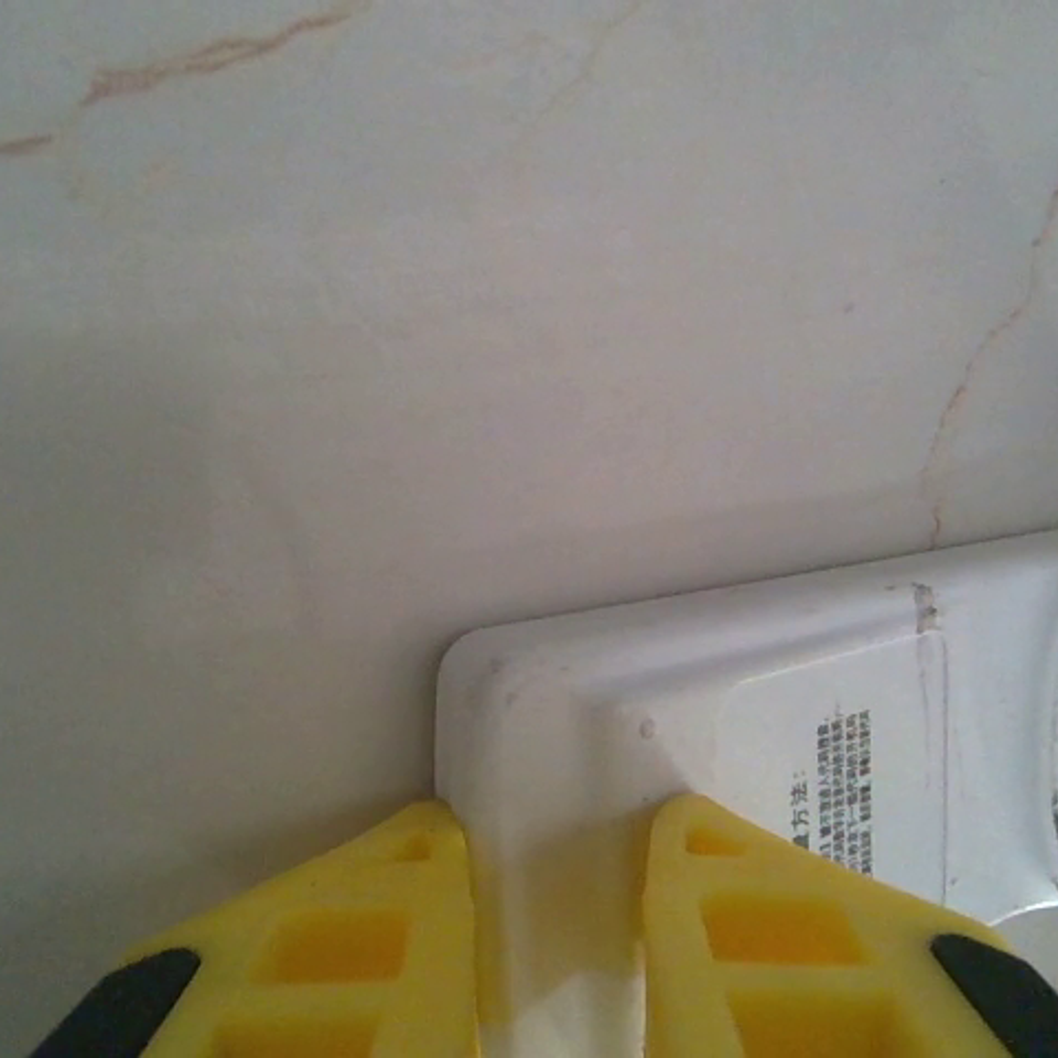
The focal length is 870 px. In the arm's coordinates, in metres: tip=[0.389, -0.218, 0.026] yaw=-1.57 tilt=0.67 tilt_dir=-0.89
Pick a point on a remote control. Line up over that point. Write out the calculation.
Remote control: pixel (836, 706)
Spot straight below the gripper: (564, 850)
Gap right in the picture ≈ 0.033 m
Gap up in the picture ≈ 0.013 m
Picture right, in the arm's axes = (cos(yaw), sin(yaw)) = (cos(-1.57), sin(-1.57)) = (0.001, -1.000)
Picture up, in the arm's axes = (-sin(yaw), cos(yaw)) = (1.000, 0.001)
Move = gap right × picture right + gap up × picture up = 0.033 × (0.001, -1.000) + 0.013 × (1.000, 0.001) = (0.013, -0.033) m
New position = tip + move = (0.389, -0.218) + (0.013, -0.033) = (0.402, -0.251) m
Distance to move = √(0.013² + (-0.033)²) = 0.035 m
Already lined up (within 0.02 m)? 0.035 ≥ 0.02, so no
